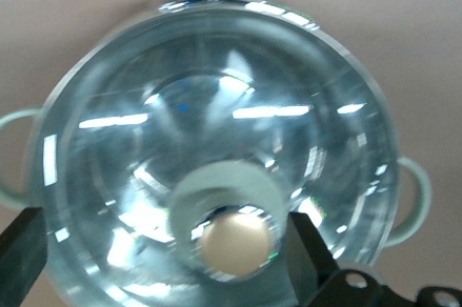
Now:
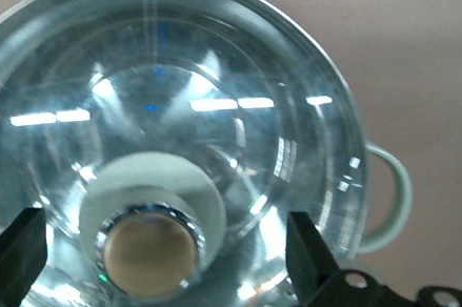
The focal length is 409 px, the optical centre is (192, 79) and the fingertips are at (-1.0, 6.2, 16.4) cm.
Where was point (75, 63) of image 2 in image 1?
[134, 78]
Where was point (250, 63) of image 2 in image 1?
[287, 76]
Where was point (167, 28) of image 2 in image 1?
[216, 46]
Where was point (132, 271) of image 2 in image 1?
[222, 256]
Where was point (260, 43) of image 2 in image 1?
[297, 59]
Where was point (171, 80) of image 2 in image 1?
[217, 90]
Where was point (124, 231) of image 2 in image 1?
[218, 224]
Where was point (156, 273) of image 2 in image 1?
[241, 257]
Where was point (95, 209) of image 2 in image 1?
[186, 206]
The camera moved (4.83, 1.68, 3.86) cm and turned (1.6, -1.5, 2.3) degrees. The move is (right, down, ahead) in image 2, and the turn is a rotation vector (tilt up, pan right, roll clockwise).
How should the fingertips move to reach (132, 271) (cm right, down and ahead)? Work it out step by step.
Same point in image 1: (222, 256)
Lens distortion: small
With the camera's turn undone = (222, 256) rotated by (-1.6, 1.5, -2.3) degrees = (241, 269)
Disparity in x = 241 - 132 = 109 px
Pixels from centre = 241 - 192 = 49 px
Depth = (focal length * move right - pixels from centre * move ahead) / disparity = (409 * 4.83 - 49 * 3.86) / 109 = (1975.47 - 189.14) / 109 = 1786.33 / 109 = 16.4 cm
Right of the camera = (x - centre x) * depth / focal length = (132 - 192) * 16.4 / 409 = -2.4 cm
Down from the camera = (y - centre y) * depth / focal length = (271 - 79) * 16.4 / 409 = 7.7 cm
From the fingertips = (right, down, depth) - fingertips = (-2.4, 7.7, 16.4) - (-1.0, 6.2, 16.4) = (-1.4, 1.5, 0.0) cm
Between the fingers? maybe
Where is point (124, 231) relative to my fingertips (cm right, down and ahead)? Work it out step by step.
Same point in image 1: (218, 224)
Lens distortion: small
With the camera's turn undone = (218, 224) rotated by (-1.6, 1.5, -2.3) degrees = (235, 236)
Disparity in x = 235 - 124 = 111 px
Pixels from centre = 235 - 192 = 43 px
Depth = (focal length * move right - pixels from centre * move ahead) / disparity = (409 * 4.83 - 43 * 3.86) / 111 = (1975.47 - 165.98) / 111 = 1809.49 / 111 = 16.3 cm
Right of the camera = (x - centre x) * depth / focal length = (124 - 192) * 16.3 / 409 = -2.7 cm
Down from the camera = (y - centre y) * depth / focal length = (231 - 79) * 16.3 / 409 = 6.1 cm
From the fingertips = (right, down, depth) - fingertips = (-2.7, 6.1, 16.3) - (-1.0, 6.2, 16.4) = (-1.7, -0.1, -0.1) cm
Between the fingers? yes
